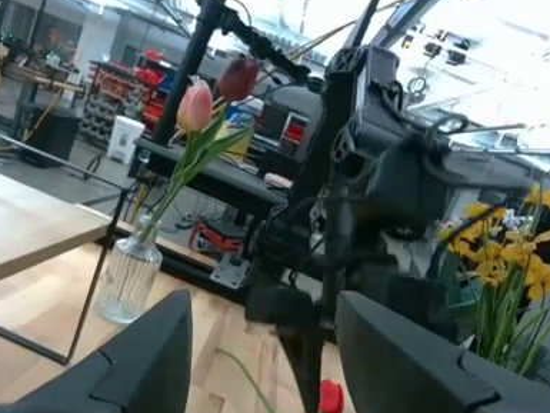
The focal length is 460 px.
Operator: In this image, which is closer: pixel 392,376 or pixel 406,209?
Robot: Pixel 392,376
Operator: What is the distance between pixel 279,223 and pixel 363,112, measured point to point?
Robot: 28.9 centimeters
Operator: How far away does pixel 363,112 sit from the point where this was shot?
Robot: 47.2 centimeters
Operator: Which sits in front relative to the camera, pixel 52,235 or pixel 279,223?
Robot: Pixel 52,235
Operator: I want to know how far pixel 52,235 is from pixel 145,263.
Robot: 20.9 centimeters
